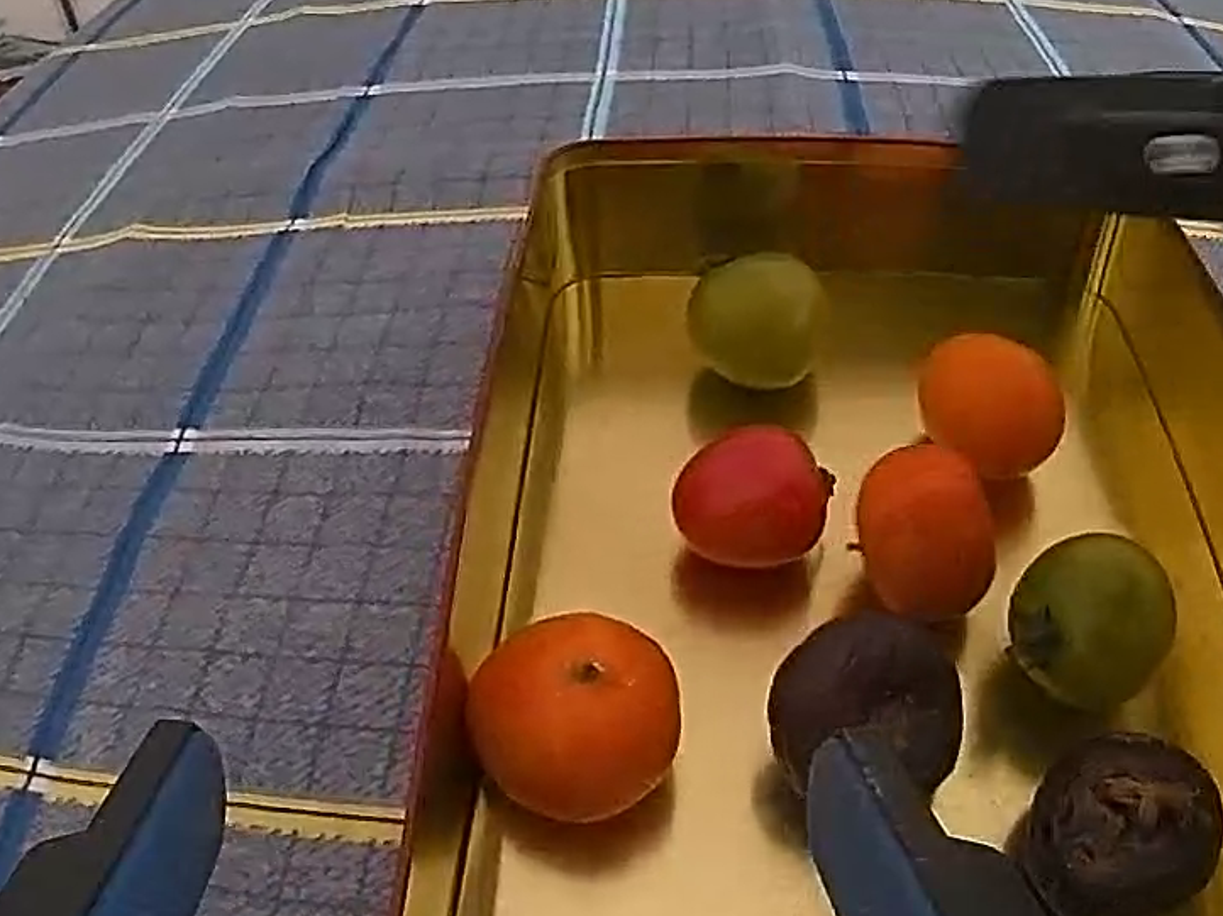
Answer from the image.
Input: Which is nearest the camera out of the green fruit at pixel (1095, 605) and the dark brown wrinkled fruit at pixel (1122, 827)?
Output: The dark brown wrinkled fruit
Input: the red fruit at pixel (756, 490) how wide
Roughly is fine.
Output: 3 cm
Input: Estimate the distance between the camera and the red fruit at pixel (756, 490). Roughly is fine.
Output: 21 cm
